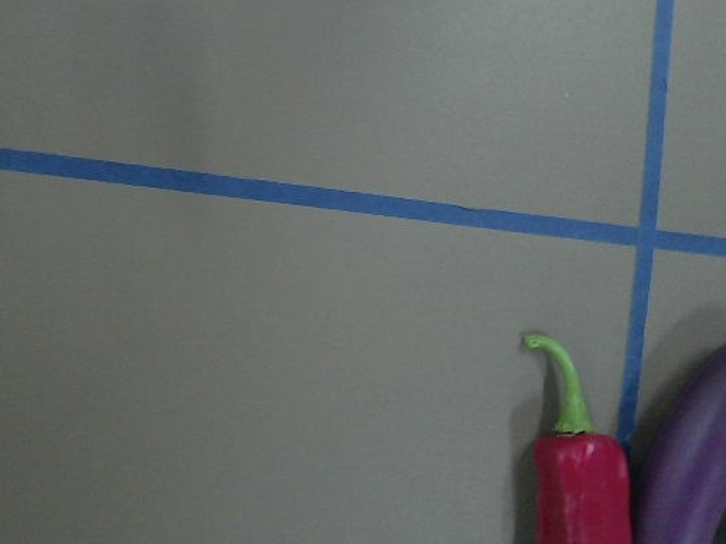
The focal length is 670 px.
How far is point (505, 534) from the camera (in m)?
0.340
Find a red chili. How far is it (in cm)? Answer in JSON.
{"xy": [585, 510], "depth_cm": 31.7}
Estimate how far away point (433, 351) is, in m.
0.336
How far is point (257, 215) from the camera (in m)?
0.326
